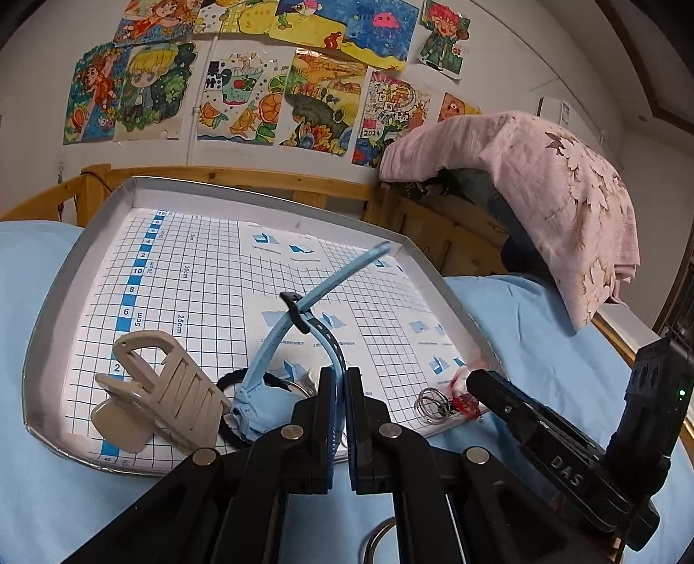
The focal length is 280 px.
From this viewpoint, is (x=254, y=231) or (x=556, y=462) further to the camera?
(x=254, y=231)

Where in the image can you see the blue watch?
(297,329)

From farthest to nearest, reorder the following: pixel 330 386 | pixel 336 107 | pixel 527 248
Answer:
pixel 336 107 > pixel 527 248 > pixel 330 386

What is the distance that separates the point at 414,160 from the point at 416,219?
19.8cm

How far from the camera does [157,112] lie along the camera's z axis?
627 millimetres

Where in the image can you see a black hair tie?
[231,380]

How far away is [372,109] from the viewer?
0.86 metres

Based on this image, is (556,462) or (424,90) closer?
(556,462)

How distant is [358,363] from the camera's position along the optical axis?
0.20 m

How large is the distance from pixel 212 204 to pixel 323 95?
756mm

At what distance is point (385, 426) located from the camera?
7.6 cm

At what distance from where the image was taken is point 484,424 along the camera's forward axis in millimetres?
201

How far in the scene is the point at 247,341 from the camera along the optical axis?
17.0 cm

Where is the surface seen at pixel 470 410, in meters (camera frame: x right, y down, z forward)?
(0.098, 0.099, 0.191)

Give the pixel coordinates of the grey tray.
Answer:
[58,301]

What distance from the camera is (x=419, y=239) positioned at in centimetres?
87.1

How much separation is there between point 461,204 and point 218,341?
72.1cm

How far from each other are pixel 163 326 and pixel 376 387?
0.490 ft

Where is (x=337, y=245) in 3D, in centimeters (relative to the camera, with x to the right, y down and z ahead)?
(-1.1, -4.2, 33.2)

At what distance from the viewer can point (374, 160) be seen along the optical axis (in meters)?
0.96
